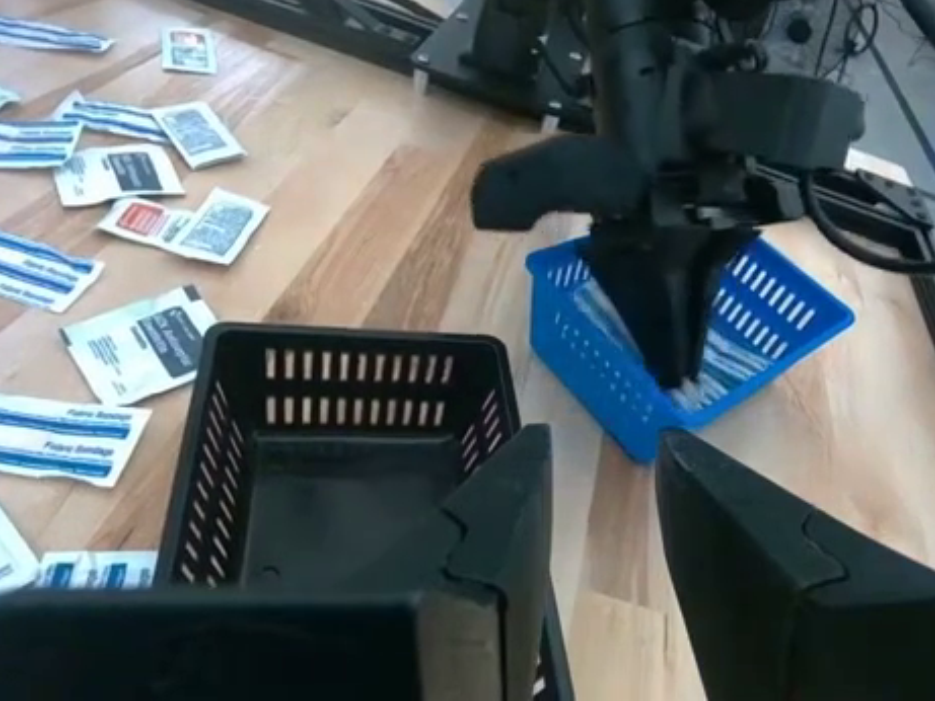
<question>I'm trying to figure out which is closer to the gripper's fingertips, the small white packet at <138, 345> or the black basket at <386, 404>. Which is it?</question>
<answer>the black basket</answer>
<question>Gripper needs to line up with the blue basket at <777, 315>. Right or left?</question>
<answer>right</answer>
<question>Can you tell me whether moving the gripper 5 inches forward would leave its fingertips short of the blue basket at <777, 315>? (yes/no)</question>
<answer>yes</answer>
